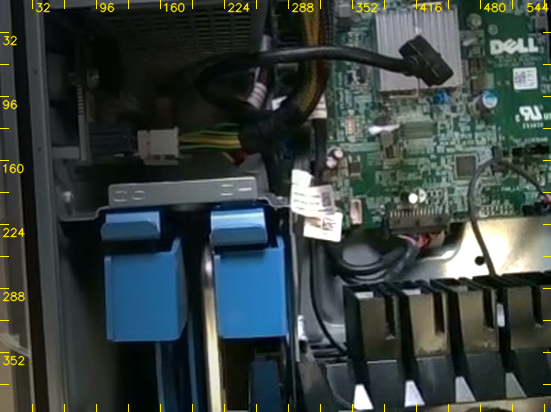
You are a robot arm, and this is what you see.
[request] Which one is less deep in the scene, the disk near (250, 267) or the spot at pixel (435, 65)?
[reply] disk near (250, 267)
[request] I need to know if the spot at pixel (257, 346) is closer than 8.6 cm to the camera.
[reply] No.
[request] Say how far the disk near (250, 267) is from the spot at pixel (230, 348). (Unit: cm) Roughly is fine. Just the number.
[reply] 3
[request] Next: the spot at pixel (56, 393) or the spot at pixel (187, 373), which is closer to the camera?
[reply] spot at pixel (56, 393)
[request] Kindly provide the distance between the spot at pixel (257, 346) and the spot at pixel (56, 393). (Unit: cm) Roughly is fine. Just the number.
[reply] 6
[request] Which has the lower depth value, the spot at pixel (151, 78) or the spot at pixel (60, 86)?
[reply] spot at pixel (60, 86)
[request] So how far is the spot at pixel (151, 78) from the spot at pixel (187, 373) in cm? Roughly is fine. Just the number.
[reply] 13
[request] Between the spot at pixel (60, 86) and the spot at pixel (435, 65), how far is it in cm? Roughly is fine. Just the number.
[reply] 16
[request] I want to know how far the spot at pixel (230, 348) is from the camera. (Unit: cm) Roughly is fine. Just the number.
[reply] 17
